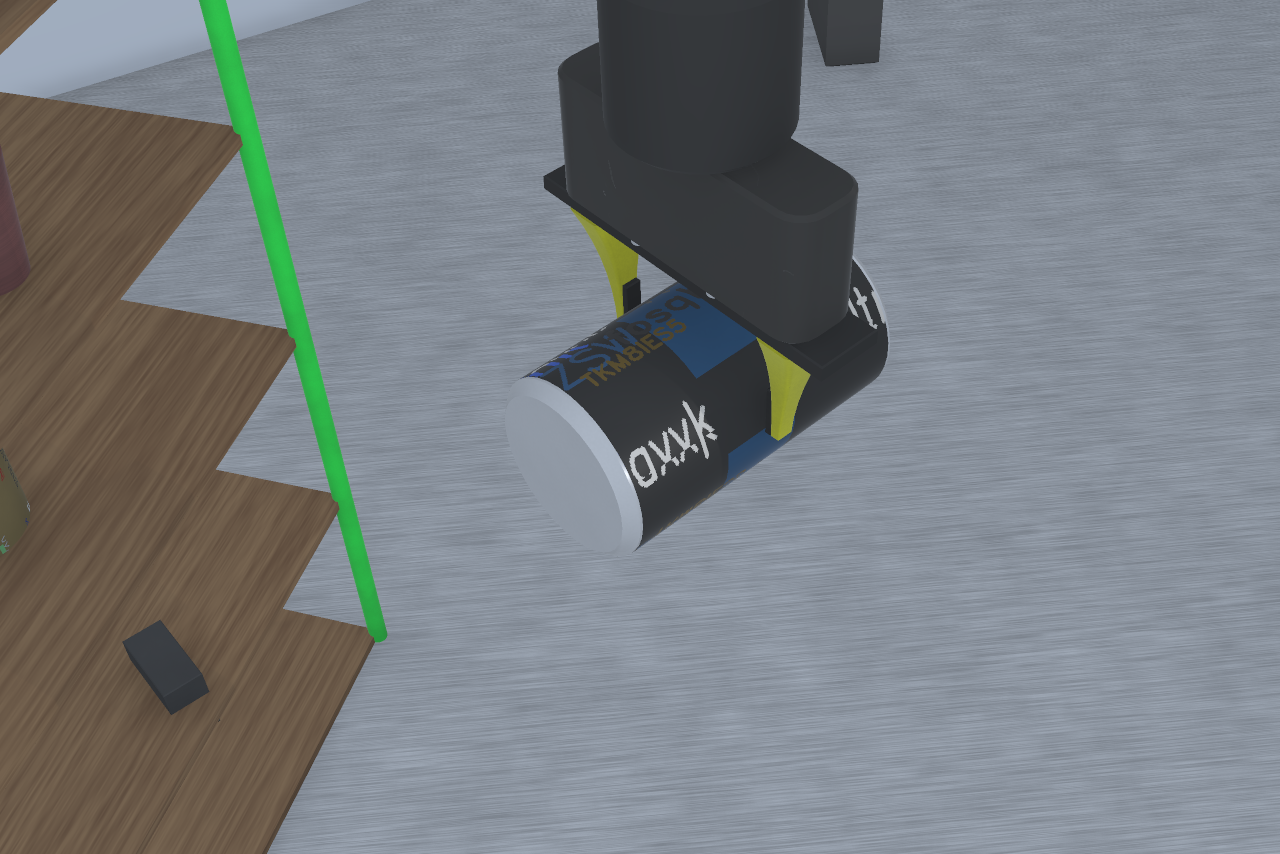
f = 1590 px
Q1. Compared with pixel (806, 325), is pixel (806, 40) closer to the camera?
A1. no

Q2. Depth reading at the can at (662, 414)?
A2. ~0.49 metres

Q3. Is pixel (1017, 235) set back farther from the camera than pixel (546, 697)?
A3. yes

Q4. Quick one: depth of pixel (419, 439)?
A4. ~1.73 metres

